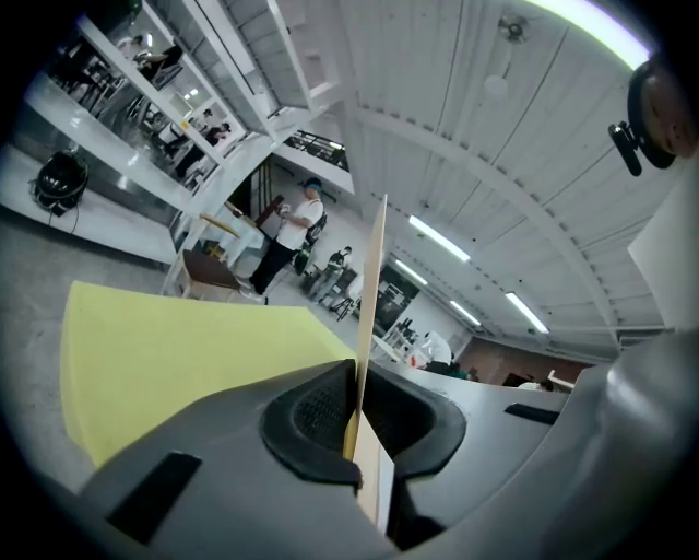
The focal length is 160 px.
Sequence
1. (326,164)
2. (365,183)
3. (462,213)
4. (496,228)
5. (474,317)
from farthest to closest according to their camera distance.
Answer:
(474,317) > (326,164) > (365,183) > (462,213) > (496,228)

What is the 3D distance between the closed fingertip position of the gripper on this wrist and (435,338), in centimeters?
350.9

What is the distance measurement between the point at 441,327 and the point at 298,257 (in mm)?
5678

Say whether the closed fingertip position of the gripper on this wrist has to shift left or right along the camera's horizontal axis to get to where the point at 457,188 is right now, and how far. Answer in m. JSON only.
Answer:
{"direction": "right", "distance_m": 1.424}

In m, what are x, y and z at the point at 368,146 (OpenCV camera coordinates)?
(0.226, -2.250, 2.348)

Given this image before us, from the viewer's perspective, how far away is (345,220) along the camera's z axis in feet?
15.91

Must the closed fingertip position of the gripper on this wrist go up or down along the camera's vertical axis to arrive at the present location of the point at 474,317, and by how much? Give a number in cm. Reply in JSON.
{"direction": "down", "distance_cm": 120.3}

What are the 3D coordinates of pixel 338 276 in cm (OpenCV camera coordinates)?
(-42.0, -7.7, 404.8)

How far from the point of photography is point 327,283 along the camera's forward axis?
13.166 feet

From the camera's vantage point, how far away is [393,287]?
5976mm

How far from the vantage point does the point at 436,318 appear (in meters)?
5.63

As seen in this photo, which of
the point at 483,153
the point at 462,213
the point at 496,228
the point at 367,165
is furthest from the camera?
the point at 367,165

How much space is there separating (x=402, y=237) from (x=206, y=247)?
433.7 cm

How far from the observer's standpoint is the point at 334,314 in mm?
4571

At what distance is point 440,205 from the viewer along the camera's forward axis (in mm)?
2184

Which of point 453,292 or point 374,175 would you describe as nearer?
point 374,175

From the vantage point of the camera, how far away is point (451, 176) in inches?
72.41

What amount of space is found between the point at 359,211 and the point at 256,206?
3.19m

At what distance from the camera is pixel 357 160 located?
2624 mm

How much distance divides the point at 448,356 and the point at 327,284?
3.05m

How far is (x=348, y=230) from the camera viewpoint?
15.810 feet

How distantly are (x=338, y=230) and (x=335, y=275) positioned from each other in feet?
5.25

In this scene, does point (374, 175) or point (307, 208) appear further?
point (374, 175)

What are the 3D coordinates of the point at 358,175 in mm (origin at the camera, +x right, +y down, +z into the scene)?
(72, -2058, 2968)

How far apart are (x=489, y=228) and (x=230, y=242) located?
334.9 cm

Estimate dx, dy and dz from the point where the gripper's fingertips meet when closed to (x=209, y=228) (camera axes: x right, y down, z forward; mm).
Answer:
(-1365, -531, 1100)

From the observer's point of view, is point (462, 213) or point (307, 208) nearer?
point (307, 208)
